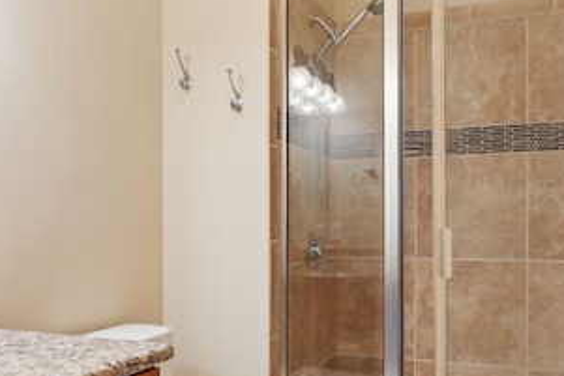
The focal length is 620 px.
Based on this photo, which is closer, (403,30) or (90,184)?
(90,184)

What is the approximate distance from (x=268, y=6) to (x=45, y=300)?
4.11 feet

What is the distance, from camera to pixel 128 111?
2098 millimetres

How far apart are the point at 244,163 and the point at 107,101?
517 mm

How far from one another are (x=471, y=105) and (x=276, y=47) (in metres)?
0.71

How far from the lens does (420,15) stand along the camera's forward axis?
2361 millimetres

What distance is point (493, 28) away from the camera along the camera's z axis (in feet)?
7.64

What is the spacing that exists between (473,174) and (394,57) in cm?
51

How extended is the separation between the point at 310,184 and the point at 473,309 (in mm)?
728

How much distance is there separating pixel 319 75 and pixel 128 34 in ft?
2.42

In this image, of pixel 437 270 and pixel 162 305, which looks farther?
pixel 162 305

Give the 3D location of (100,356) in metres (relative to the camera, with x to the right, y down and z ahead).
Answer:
(-0.32, 0.29, 1.04)

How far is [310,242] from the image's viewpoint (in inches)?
94.5

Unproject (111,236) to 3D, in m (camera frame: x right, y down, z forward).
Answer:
(-0.56, 0.16, 1.97)

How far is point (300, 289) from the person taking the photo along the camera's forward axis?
236cm

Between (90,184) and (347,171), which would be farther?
(347,171)

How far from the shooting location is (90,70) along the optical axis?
1913mm

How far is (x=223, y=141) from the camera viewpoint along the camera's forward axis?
2227 mm

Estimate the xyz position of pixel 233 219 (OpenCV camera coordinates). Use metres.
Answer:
(-0.18, 0.12, 2.20)

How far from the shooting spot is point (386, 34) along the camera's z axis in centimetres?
237

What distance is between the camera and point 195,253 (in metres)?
2.24
